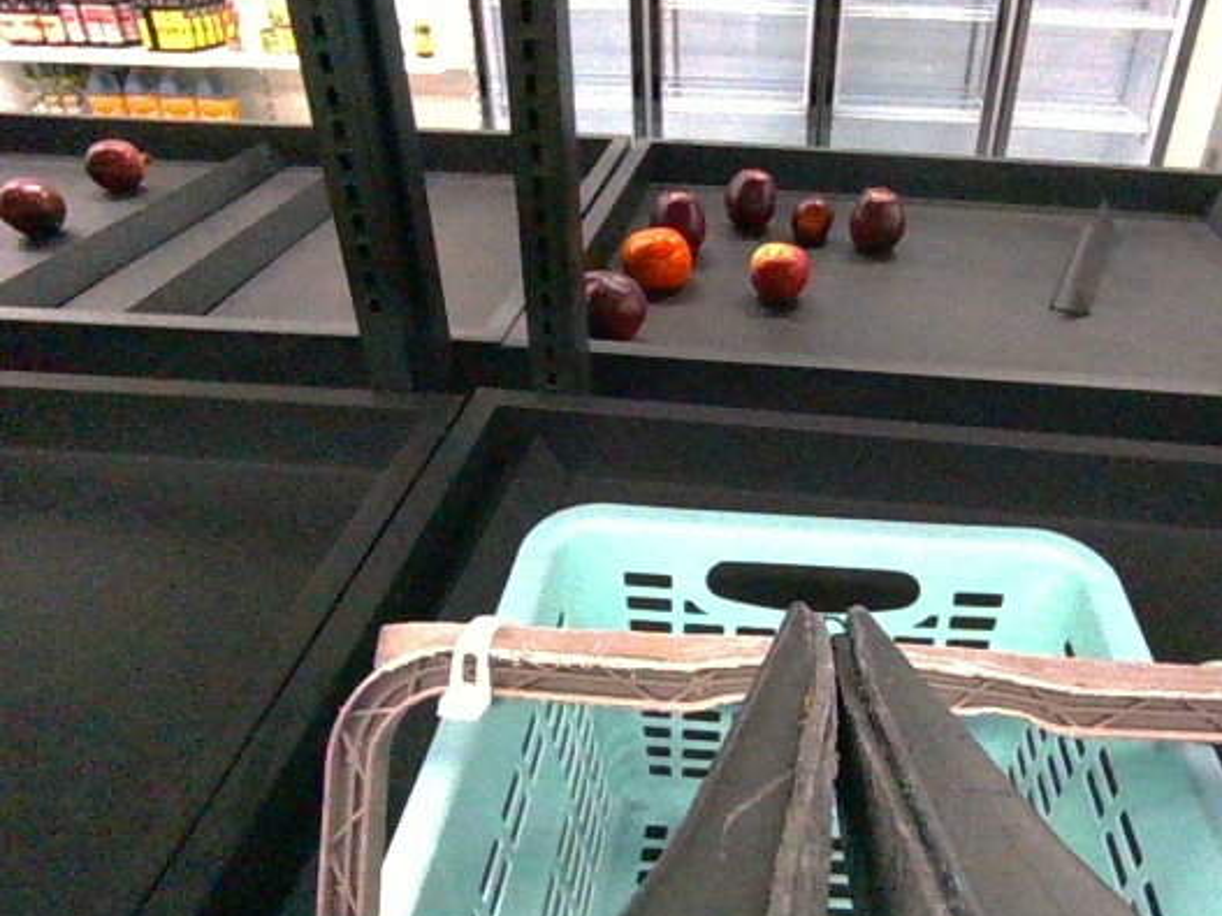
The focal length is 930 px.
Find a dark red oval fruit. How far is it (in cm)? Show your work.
Position in the image: (750, 193)
Opposite edges: (751, 170), (751, 233)
Apparent size = 233 - 170 = 63 px
Real size ≈ 9.6 cm
Distance from the camera = focal length × real size / apparent size = 930 × 9.6 / 63 = 141.7 cm
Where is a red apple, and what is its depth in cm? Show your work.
Position in the image: (780, 265)
Opposite edges: (780, 242), (780, 302)
Apparent size = 302 - 242 = 60 px
Real size ≈ 7.7 cm
Distance from the camera = focal length × real size / apparent size = 930 × 7.7 / 60 = 119.3 cm
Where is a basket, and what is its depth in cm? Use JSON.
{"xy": [543, 808], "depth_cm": 40.1}
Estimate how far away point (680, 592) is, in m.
0.463
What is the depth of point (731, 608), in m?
0.466
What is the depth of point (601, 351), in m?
0.885
